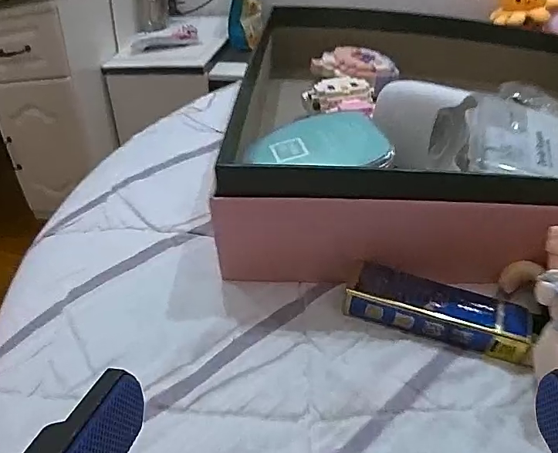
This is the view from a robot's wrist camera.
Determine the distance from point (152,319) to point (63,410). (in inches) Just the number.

2.1

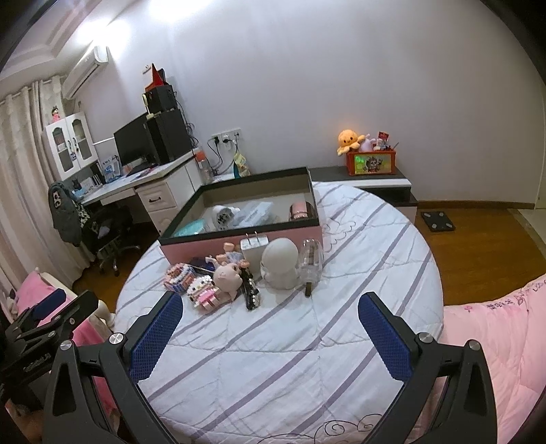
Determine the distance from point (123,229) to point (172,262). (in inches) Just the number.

70.1

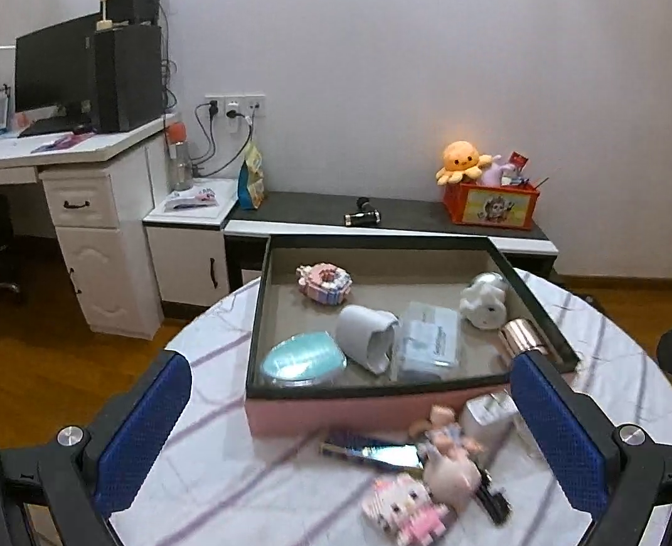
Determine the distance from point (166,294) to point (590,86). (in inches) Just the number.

76.1

